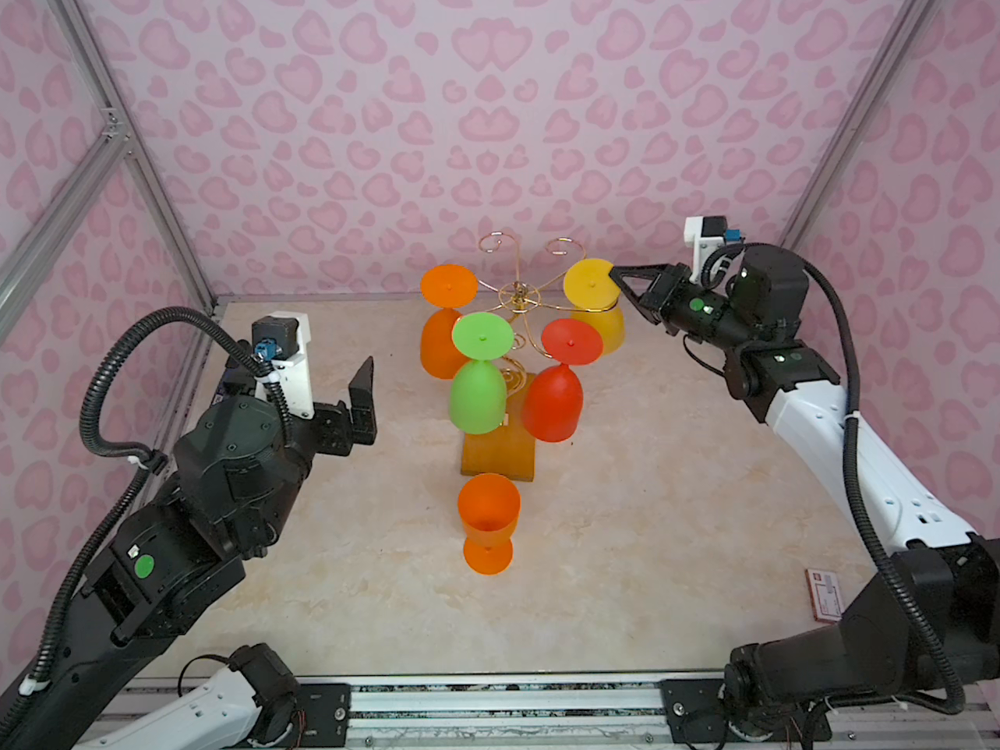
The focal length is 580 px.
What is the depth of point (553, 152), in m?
1.020
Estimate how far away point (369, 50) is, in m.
0.892
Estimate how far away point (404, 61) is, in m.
0.906
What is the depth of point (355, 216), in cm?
111.4
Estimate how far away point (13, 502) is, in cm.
74.6
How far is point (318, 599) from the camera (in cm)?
84.7
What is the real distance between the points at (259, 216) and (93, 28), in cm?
37.1
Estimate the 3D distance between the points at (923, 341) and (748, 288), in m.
0.466
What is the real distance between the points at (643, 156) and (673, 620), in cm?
74.9
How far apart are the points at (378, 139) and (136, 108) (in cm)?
38.9
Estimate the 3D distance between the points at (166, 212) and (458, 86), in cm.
57.6
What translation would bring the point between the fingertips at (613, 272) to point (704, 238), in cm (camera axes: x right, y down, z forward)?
9.4, -3.2, -6.4
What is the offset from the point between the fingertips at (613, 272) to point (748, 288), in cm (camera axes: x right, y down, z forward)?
9.8, 3.7, -16.0
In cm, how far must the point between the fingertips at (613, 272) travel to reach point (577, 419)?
20.7
